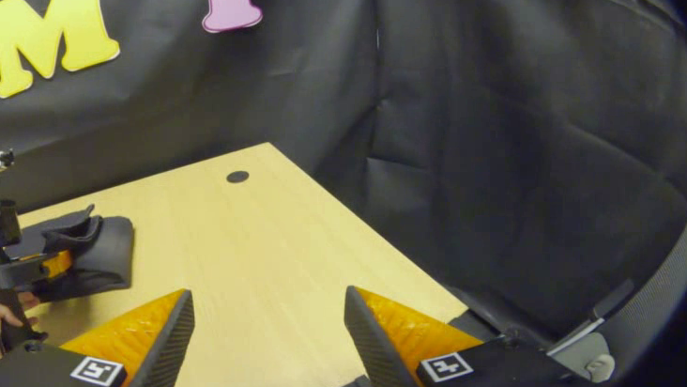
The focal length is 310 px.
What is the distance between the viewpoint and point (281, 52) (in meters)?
0.733

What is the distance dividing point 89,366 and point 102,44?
757 mm

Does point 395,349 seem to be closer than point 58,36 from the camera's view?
Yes

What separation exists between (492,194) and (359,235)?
61.2cm

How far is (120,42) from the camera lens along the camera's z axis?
469 millimetres

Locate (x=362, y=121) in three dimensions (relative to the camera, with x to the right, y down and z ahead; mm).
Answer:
(71, -265, 977)

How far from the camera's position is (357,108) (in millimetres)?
929

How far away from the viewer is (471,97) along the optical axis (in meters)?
0.787

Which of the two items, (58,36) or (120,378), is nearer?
(120,378)

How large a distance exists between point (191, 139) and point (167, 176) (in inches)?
5.14

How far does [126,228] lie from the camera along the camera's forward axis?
18.17 inches

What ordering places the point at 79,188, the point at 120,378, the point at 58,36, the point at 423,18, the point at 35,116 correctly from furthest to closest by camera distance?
the point at 423,18, the point at 79,188, the point at 35,116, the point at 58,36, the point at 120,378

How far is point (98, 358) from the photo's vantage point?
63 millimetres

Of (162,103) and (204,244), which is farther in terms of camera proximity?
(162,103)

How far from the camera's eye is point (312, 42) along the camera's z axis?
764mm

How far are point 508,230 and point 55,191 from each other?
137.7 cm

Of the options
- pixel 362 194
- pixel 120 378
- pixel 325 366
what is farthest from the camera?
pixel 362 194

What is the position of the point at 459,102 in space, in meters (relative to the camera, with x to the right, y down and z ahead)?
(0.360, -0.289, 0.821)

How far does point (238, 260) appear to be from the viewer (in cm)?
44.5

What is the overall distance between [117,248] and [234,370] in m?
0.324

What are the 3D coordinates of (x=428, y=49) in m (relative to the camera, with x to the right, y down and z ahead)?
(0.279, -0.466, 0.782)

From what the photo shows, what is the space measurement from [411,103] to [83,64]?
3.073 ft

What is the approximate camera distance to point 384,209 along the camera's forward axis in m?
1.161
